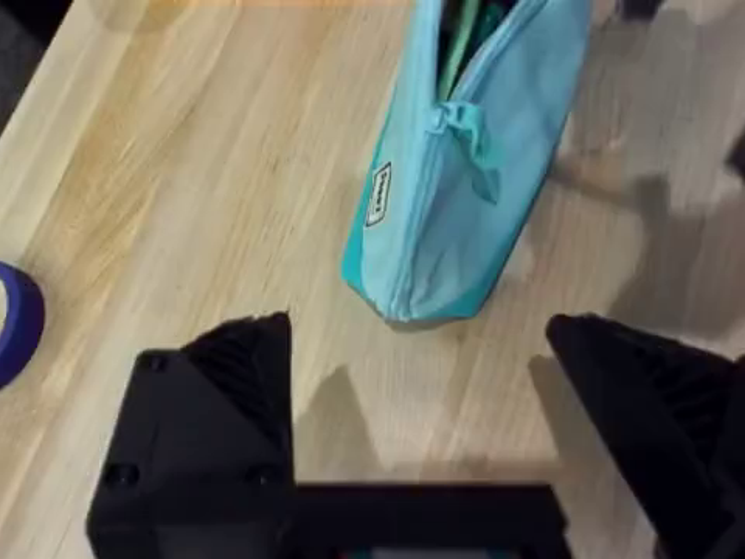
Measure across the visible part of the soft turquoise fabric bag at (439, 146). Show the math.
Real size: about 8.2 cm
Opposite edges: (382, 130), (544, 176)
Size in pixels = sqrt((544 - 382)^2 + (176 - 130)^2) = 168 px
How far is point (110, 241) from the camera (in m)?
0.396
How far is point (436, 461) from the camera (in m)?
0.279
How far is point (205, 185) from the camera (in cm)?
38.4
